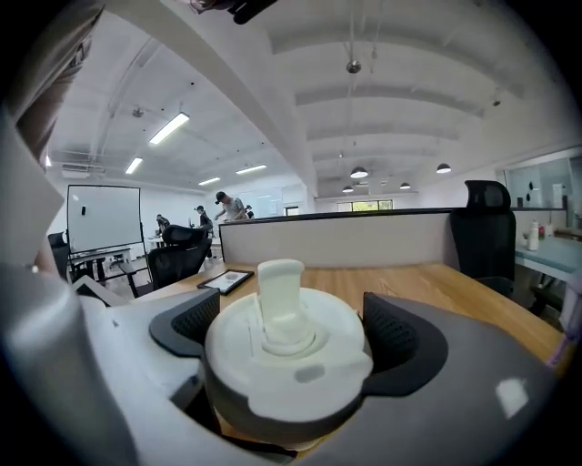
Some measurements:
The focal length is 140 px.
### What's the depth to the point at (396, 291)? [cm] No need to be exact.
Roughly 35cm

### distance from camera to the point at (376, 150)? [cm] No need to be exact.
Roughly 455cm

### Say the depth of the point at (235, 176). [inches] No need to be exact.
Roughly 257in

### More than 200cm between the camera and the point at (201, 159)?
Yes

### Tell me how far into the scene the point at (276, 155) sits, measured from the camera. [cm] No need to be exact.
Roughly 528cm

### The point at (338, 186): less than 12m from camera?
Yes

